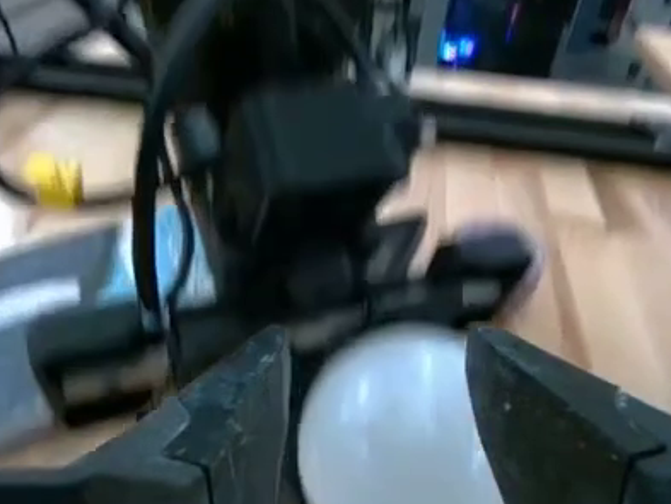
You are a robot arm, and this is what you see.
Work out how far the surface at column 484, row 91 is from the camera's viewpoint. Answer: Depth: 645 mm.
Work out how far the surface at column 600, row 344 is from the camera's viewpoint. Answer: Depth: 350 mm.
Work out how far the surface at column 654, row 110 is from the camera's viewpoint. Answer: Depth: 618 mm.
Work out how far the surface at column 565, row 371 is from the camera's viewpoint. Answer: Depth: 82 mm.
